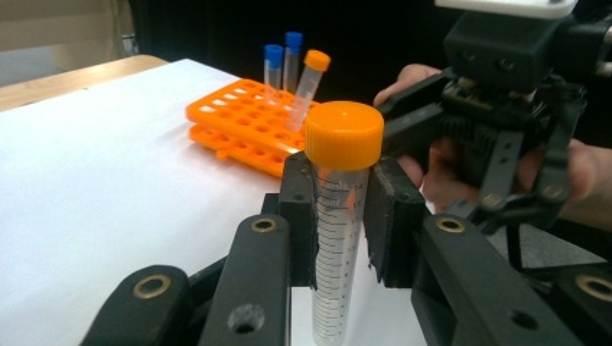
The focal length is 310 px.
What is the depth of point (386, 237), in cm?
7.9
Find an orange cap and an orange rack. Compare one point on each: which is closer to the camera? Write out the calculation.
Orange cap: at (344, 134), depth ~ 8.3 cm
Orange rack: at (246, 123), depth ~ 33.1 cm
Compare the depths: 8.3 < 33.1
Closer: orange cap
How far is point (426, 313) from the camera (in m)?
0.07
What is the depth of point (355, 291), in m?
0.24
